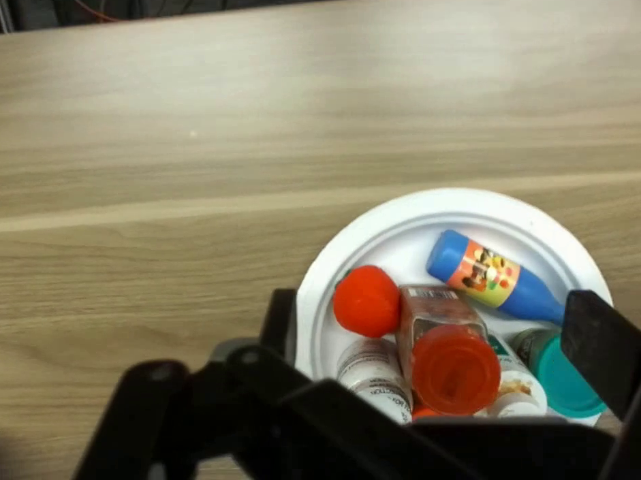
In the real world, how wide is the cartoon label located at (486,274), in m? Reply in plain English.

Maybe 0.036 m.

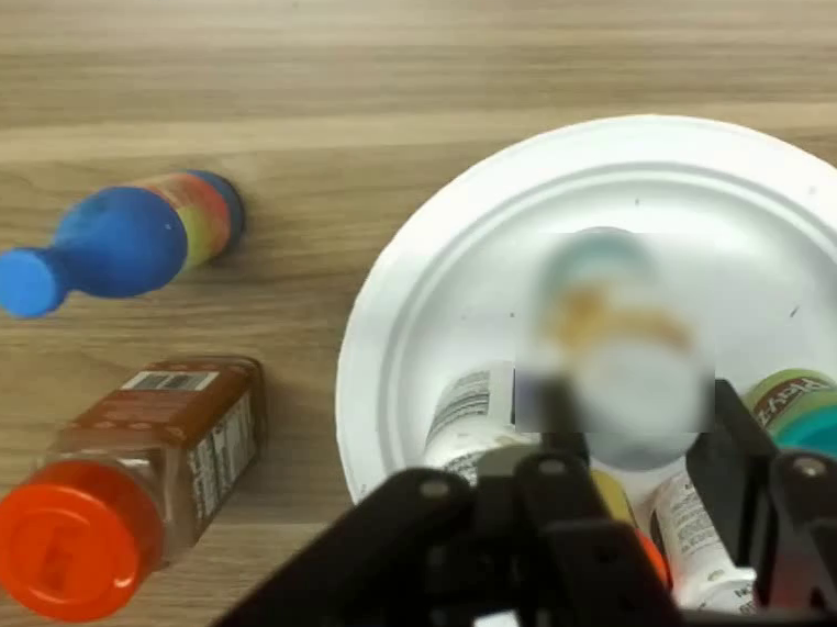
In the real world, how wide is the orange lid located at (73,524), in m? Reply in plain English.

Maybe 0.046 m.

